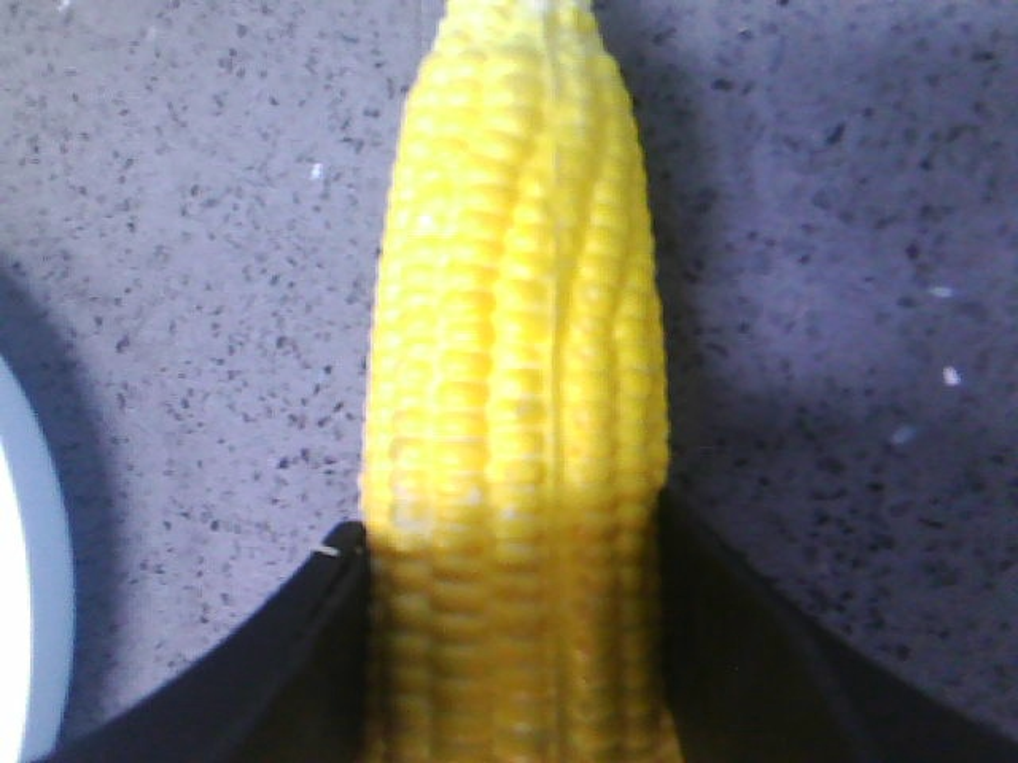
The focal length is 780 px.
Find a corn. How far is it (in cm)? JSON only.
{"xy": [517, 425], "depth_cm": 10.0}
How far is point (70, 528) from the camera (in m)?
0.188
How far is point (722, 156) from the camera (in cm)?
14.4
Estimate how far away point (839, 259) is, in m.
0.137
